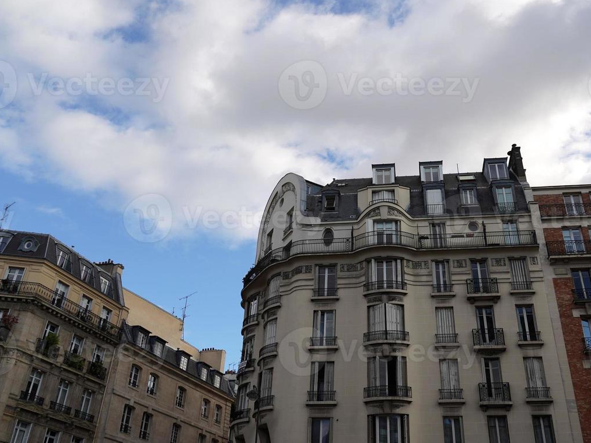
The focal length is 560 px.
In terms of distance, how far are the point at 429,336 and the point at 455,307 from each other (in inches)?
94.8

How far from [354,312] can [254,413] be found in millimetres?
8381

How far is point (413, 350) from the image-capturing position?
31.7 m

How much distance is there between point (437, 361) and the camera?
3120cm

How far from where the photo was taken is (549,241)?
33711 mm

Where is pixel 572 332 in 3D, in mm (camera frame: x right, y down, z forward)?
(15788, 6328, 30533)

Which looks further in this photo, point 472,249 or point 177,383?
point 177,383

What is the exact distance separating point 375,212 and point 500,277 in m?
8.91

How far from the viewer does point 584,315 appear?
30920 millimetres

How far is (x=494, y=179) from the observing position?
37.9 meters

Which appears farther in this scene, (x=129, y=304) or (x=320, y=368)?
(x=129, y=304)

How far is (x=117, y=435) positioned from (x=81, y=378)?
16.3ft

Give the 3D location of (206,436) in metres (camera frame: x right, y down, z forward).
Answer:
(-7.69, 18.71, 49.04)

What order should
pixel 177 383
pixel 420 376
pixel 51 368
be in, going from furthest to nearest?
pixel 177 383, pixel 51 368, pixel 420 376

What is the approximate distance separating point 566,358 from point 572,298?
147 inches

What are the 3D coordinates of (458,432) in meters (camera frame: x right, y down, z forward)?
(8.73, 11.27, 29.00)

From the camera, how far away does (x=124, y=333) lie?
43232 millimetres

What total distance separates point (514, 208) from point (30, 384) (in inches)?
1270

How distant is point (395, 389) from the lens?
3030cm

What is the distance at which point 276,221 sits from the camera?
133ft

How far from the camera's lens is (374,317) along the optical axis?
32671 mm

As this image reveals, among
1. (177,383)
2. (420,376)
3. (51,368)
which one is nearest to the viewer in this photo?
(420,376)
